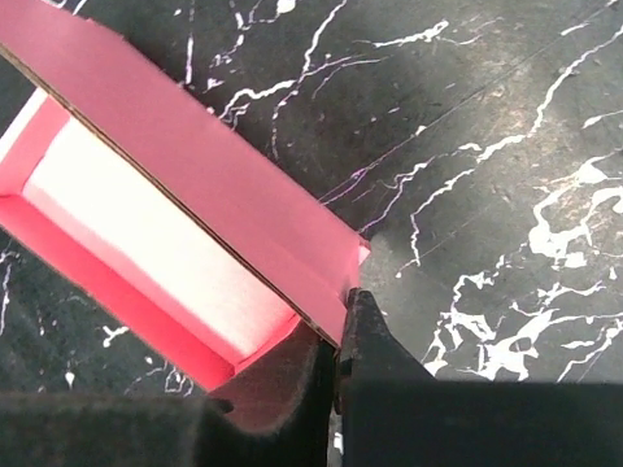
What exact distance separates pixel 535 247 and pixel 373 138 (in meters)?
0.08

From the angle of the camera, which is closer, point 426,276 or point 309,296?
point 309,296

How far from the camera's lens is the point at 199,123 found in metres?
0.20

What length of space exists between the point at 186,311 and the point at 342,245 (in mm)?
82

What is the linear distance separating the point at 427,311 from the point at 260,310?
6.9 centimetres

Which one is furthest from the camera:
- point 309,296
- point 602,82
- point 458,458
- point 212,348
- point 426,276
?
point 212,348

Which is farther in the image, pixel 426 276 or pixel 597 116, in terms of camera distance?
pixel 426 276

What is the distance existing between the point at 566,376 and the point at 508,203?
0.255 feet

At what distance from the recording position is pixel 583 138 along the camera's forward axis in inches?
7.83

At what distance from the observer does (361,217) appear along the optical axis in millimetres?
226

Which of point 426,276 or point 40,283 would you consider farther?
point 40,283

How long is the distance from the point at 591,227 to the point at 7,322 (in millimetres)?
263

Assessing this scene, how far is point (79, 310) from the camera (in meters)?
0.27

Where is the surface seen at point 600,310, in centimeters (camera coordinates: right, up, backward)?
(11.5, -3.1, -21.2)

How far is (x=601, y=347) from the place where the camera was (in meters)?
0.22

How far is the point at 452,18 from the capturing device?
20.0 centimetres

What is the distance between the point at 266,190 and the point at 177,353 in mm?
87

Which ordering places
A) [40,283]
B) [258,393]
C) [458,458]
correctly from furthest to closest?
[40,283]
[258,393]
[458,458]

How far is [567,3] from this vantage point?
0.19 metres

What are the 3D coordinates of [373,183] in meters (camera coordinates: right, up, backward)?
(0.025, 0.020, -0.222)

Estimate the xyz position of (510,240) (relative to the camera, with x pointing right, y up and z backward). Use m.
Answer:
(0.079, -0.003, -0.214)

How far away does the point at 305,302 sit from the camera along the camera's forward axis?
124 mm

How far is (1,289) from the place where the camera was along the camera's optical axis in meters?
0.27
